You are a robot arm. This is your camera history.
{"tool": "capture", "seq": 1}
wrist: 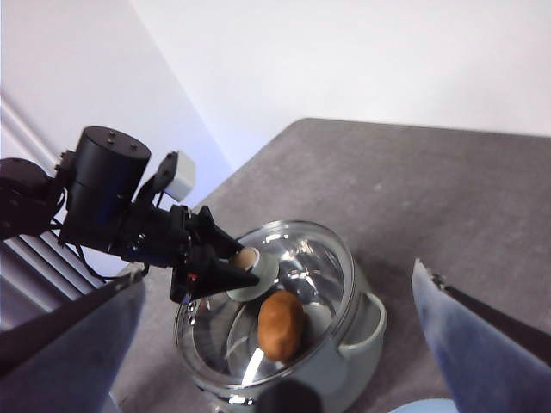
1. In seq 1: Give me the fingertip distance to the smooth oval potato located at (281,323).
12.6 inches
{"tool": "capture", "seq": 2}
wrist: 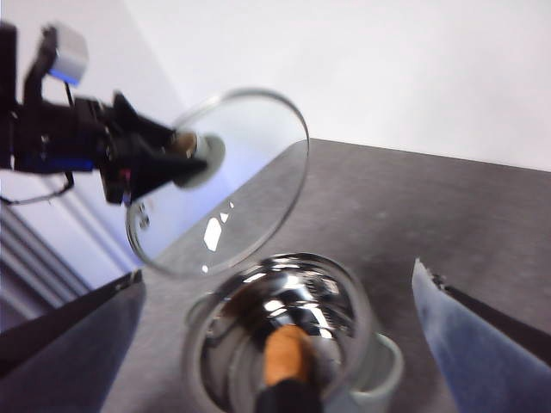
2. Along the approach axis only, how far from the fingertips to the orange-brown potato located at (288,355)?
10.4 inches
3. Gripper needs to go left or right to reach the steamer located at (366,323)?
Right
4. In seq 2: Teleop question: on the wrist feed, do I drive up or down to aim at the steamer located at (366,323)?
Down
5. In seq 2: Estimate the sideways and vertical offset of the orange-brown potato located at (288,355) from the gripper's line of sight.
0.3 inches to the right and 10.8 inches down
